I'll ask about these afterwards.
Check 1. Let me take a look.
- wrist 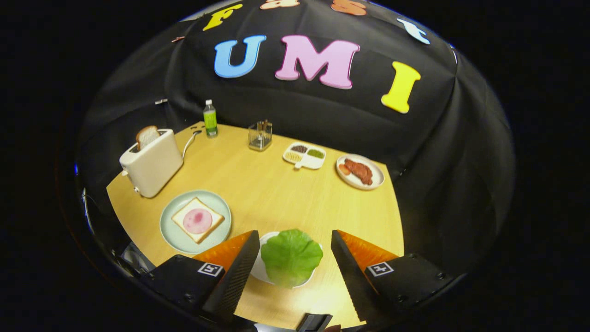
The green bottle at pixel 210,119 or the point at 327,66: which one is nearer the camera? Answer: The point at 327,66
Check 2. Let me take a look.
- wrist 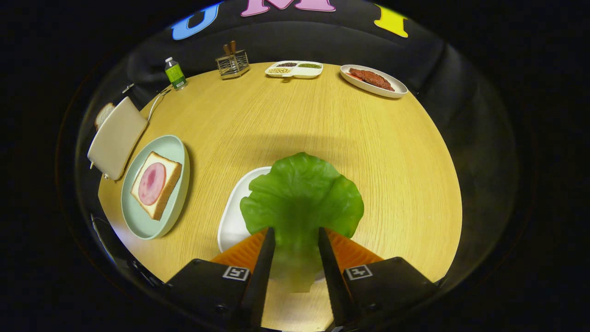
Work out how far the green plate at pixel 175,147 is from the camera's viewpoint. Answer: 0.211 metres
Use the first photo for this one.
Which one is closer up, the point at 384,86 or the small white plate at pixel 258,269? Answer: The small white plate at pixel 258,269
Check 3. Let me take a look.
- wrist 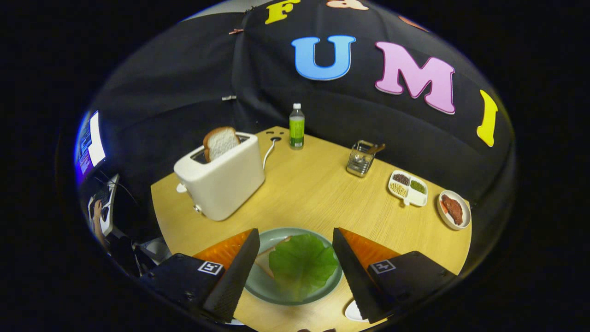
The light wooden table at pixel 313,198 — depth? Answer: 0.416 metres
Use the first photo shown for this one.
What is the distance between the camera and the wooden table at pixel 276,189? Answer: 0.451 metres
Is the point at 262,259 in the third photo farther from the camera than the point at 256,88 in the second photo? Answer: No
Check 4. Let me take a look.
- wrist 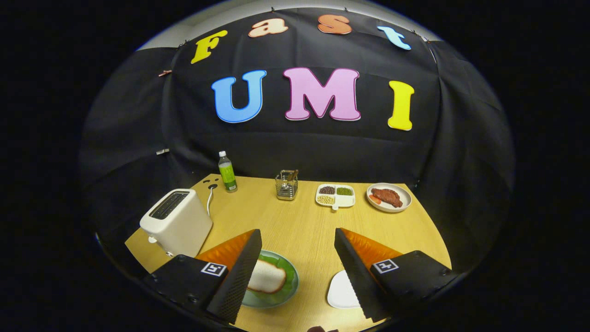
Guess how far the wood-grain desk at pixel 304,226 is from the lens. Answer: 0.462 metres
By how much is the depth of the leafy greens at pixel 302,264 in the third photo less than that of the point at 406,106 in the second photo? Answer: 0.052 metres
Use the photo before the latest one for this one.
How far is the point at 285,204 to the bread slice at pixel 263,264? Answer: 0.197 metres
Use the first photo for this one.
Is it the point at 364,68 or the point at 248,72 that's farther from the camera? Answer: The point at 248,72
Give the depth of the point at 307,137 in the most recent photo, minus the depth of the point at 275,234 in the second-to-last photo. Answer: 0.409 metres
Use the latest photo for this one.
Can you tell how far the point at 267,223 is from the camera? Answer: 0.476 metres
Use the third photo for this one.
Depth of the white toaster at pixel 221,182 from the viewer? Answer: 0.288 metres
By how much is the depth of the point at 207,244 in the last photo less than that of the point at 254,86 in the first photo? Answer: 0.267 metres
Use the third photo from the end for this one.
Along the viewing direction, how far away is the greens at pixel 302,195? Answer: 0.162 metres
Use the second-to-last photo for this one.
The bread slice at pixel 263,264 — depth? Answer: 0.231 metres
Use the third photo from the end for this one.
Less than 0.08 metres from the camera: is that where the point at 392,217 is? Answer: No
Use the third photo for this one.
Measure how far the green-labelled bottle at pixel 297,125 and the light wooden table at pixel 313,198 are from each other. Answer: 0.340 metres
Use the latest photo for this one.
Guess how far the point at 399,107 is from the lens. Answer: 0.551 metres
